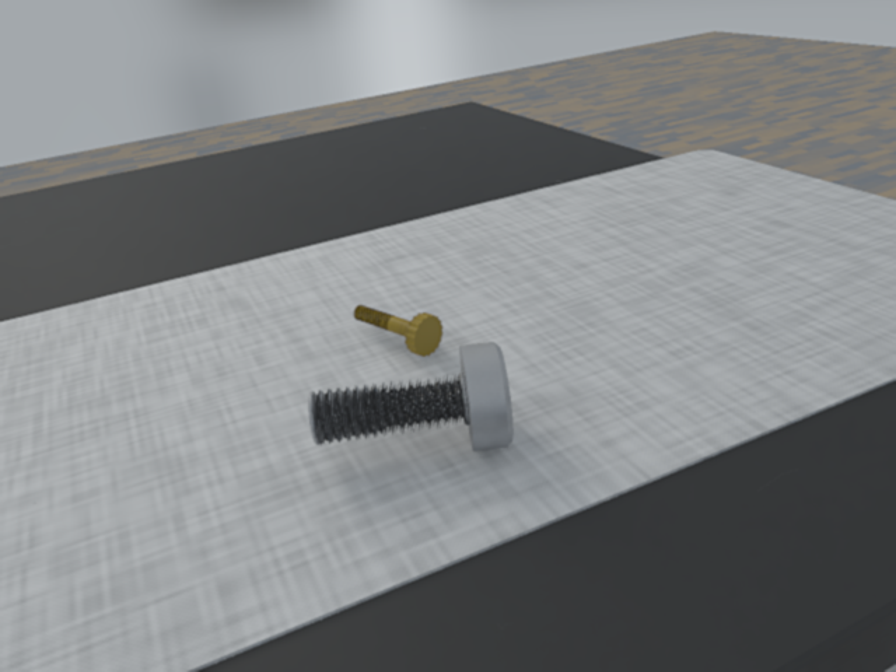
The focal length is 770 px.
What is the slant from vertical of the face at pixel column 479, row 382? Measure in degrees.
47
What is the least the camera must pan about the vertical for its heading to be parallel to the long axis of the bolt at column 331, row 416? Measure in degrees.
88
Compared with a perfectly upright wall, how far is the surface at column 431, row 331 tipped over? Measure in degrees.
0
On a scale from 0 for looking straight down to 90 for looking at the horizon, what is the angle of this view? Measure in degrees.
62
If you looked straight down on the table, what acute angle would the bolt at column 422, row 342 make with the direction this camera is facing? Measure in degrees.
46
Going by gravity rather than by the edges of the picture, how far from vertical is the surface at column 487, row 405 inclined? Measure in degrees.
23
